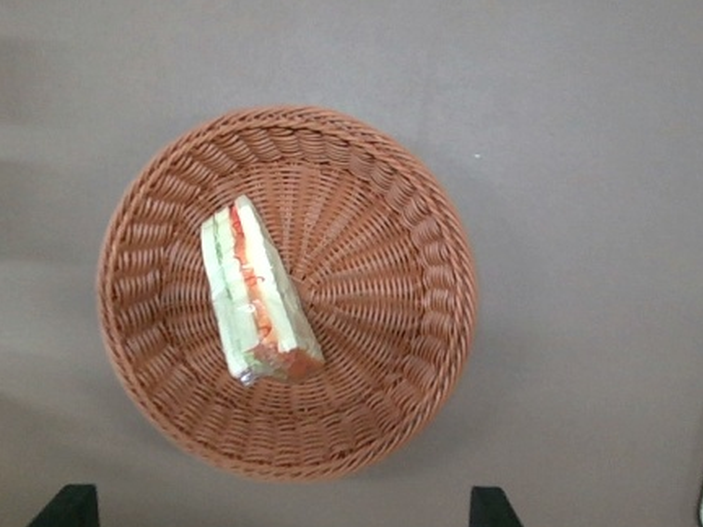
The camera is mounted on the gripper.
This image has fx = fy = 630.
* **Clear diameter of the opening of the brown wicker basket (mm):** 275
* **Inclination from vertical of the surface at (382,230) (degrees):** 86
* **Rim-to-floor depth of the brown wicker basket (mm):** 44
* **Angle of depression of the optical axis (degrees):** 84
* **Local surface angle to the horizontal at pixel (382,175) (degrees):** 64
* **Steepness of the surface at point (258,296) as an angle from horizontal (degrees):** 37
